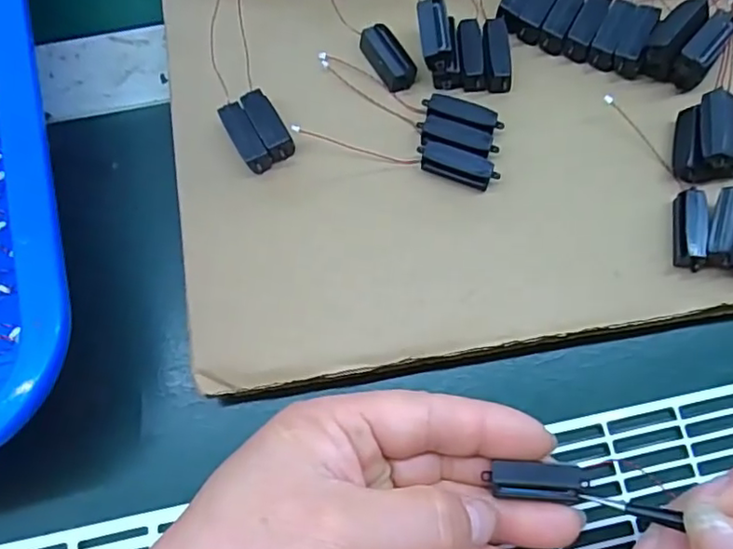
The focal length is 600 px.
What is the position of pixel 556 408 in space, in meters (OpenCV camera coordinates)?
(0.072, 0.050, 0.222)

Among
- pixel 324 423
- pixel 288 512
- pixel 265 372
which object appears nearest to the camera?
pixel 288 512

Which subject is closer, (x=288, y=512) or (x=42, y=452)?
(x=288, y=512)

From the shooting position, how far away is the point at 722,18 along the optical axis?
227mm

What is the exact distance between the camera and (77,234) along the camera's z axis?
0.812 ft

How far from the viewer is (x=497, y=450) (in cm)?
18.6

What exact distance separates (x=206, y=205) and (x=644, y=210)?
0.551 feet

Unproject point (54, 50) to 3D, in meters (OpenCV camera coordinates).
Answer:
(-0.139, -0.100, 0.273)

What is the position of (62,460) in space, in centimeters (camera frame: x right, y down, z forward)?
(-11.2, 6.9, 22.4)

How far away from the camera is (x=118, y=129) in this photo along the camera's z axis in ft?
0.862

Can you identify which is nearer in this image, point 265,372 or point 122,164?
point 265,372

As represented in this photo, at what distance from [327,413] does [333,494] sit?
27 millimetres

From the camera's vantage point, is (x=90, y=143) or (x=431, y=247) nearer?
(x=431, y=247)

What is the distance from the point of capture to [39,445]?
223mm

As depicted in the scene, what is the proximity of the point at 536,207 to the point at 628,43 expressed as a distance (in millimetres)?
77

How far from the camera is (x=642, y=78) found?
24.4cm

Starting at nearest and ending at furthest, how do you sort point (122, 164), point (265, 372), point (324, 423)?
point (324, 423)
point (265, 372)
point (122, 164)

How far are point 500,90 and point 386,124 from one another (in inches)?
1.86

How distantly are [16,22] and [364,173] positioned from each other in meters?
0.137

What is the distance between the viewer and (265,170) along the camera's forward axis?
23.3cm

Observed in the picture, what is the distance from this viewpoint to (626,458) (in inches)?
8.49

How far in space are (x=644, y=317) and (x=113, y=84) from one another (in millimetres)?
242

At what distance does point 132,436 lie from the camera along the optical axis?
0.225 meters
